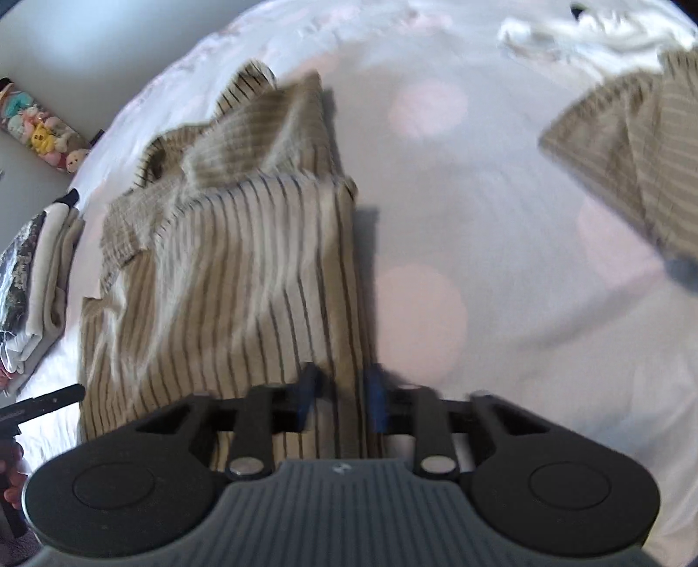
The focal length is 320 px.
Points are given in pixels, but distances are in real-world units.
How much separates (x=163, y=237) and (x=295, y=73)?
10.45 inches

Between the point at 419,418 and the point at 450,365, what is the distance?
0.313 ft

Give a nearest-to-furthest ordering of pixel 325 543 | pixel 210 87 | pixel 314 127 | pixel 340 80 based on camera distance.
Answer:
pixel 325 543, pixel 314 127, pixel 340 80, pixel 210 87

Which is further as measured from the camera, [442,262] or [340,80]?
[340,80]

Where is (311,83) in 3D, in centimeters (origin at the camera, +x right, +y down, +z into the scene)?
(-3.1, -20.5, 26.8)

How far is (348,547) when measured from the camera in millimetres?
36

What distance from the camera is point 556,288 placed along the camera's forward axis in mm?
150

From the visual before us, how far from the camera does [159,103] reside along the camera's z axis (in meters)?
0.59

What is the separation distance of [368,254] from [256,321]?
0.08 metres

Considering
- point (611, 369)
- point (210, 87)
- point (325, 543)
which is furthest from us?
point (210, 87)

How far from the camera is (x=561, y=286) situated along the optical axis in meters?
0.15

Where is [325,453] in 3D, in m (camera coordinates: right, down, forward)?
(-0.008, 0.072, 0.134)

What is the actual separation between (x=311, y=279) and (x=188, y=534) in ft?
0.43

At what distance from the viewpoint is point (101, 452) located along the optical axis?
48 millimetres

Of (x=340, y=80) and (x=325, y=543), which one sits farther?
(x=340, y=80)

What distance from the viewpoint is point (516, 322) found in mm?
155

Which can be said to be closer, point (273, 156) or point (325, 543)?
point (325, 543)

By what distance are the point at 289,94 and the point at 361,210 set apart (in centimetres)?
15.1

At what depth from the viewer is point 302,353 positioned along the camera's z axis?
15.6 cm

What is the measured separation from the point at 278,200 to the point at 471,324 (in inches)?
5.61

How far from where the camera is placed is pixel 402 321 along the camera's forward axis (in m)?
0.18

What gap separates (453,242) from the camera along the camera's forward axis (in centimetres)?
18.5

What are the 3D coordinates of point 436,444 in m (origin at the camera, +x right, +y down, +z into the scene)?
(0.020, 0.033, 0.063)
